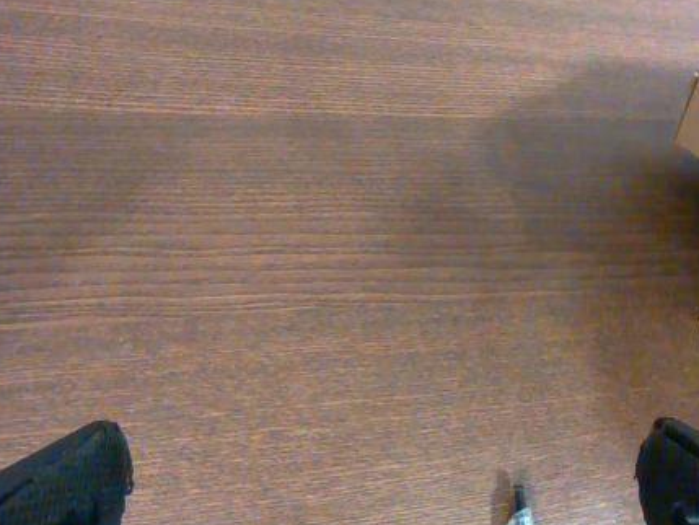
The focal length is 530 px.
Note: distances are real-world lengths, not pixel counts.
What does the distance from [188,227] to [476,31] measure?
205 mm

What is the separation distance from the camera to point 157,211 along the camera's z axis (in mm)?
260

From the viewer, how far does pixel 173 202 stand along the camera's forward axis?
26.2 centimetres

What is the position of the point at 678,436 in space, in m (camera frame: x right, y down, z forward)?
(0.053, 0.028, 0.080)

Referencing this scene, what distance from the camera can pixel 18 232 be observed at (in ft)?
0.820

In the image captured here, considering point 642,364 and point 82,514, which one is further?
point 642,364

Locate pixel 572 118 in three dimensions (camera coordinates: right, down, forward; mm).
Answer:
(133, -86, 303)

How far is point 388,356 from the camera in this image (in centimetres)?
24.9

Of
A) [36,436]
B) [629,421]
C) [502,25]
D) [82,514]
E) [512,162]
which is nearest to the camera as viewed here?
[82,514]

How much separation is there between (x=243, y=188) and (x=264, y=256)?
3.8 cm

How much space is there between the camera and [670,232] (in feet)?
0.939

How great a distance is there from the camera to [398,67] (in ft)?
0.987

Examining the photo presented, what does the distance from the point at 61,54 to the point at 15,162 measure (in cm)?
6.3

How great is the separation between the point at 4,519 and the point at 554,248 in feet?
0.853

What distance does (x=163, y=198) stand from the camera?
262 millimetres

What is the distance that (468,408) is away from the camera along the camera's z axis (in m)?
0.245

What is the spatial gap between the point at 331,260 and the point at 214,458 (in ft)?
0.336

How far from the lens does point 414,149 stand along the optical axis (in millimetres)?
285

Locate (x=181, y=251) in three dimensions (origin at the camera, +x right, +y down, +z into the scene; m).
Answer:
(-0.078, -0.005, 0.255)

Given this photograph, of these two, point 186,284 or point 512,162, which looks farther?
point 512,162

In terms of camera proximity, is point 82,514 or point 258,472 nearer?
point 82,514

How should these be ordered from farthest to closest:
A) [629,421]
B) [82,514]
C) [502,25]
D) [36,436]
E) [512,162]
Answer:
1. [502,25]
2. [512,162]
3. [629,421]
4. [36,436]
5. [82,514]

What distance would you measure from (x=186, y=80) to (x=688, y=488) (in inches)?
11.01
